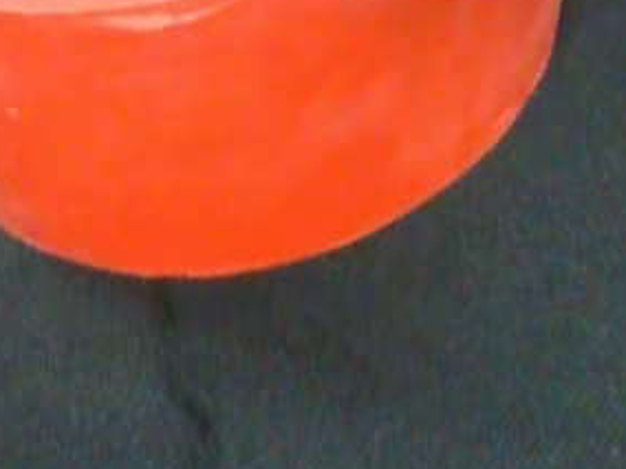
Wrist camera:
Which one is more in the foreground, point x=404, y=465 or point x=65, y=3?
=> point x=65, y=3
How far does the camera sit from point x=475, y=287? Say it as you would aloud.
=> sixteen centimetres
How far is point x=65, y=3 located from point x=404, y=465? Say it as you would aloud.
=> six centimetres
What is the depth value of point x=483, y=172? Say it as you would aloud.
=> seventeen centimetres
How far does point x=120, y=377 lie from the point of view of this shot? Say it as you would aloud.
=> sixteen centimetres
What's the depth of point x=417, y=84 in this frame? Say it as you would aloud.
=> fifteen centimetres
